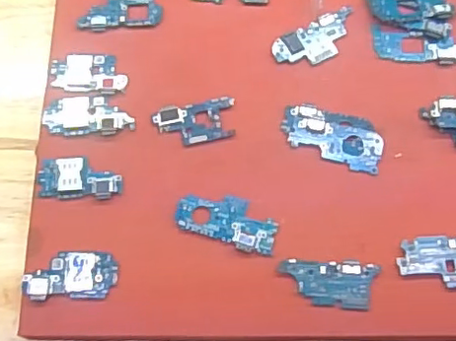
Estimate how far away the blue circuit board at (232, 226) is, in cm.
26.5
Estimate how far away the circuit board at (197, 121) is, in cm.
28.1
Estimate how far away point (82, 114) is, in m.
0.282
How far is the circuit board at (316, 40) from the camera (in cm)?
29.4
